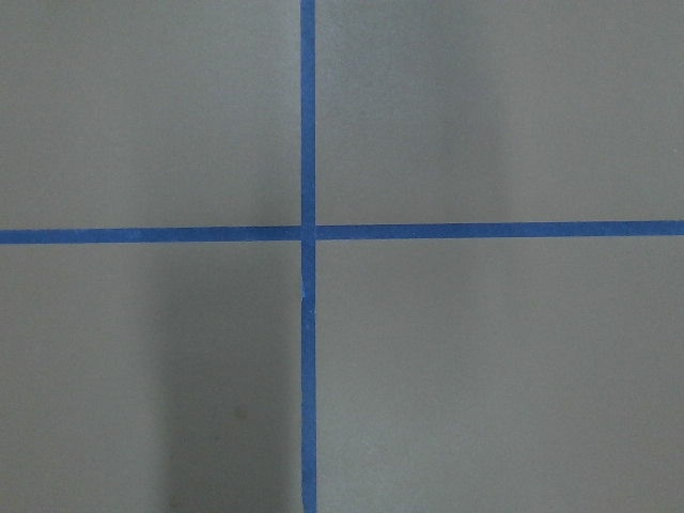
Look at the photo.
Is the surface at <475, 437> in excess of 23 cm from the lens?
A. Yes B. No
A
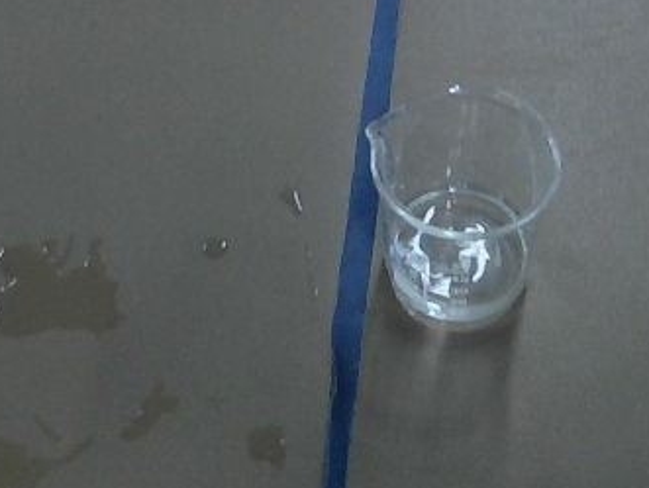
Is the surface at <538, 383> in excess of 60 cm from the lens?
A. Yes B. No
B
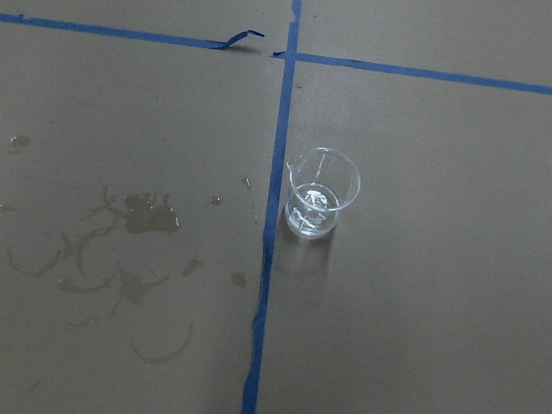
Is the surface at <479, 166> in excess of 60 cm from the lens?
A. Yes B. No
B
